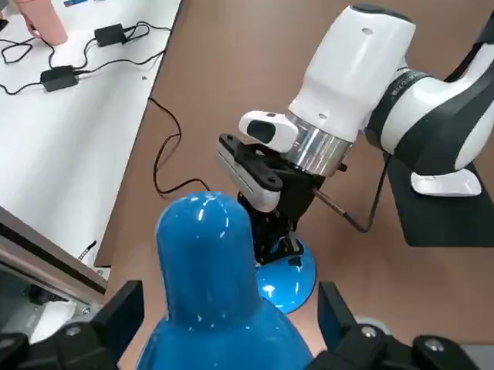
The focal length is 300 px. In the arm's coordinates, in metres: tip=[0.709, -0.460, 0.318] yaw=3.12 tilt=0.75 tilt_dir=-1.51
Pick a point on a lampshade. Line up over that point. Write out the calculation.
Lampshade: at (231, 304)
Spot straight below the gripper: (232, 286)
Offset right in the image ≈ 0.003 m
Offset up in the image ≈ -0.016 m
Image right, in the arm's axes = (cos(yaw), sin(yaw)) = (cos(3.12), sin(3.12)) = (-1.000, 0.022)
Image up, in the arm's axes = (-sin(yaw), cos(yaw)) = (-0.022, -1.000)
Move = offset right · image right + offset up · image up = 0.003 · (-1.000, 0.022) + (-0.016) · (-0.022, -1.000) = (-0.003, 0.016) m
Goal = tip + move = (0.709, -0.460) + (-0.003, 0.016) = (0.706, -0.444) m
Length of the move = √((-0.003)² + 0.016²) = 0.016 m
Lined up before the move (within 0.02 m)? 0.016 < 0.02, so yes
